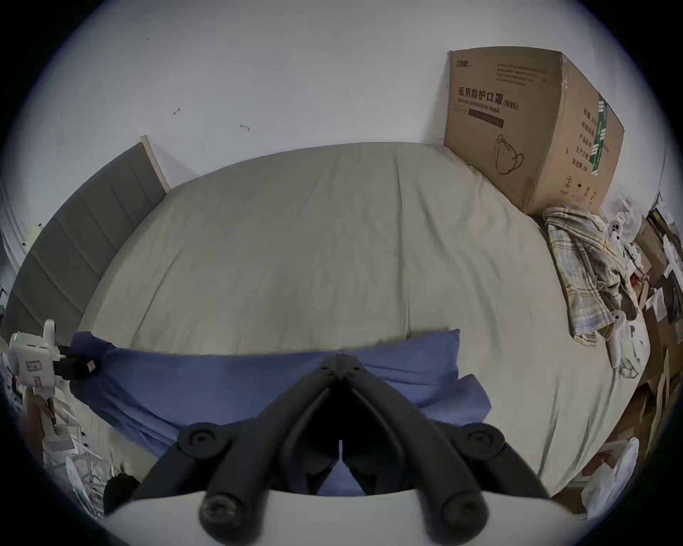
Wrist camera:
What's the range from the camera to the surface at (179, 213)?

53.9 centimeters.

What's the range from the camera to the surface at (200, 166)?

78.0 centimeters.

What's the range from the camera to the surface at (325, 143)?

78.0 centimeters.

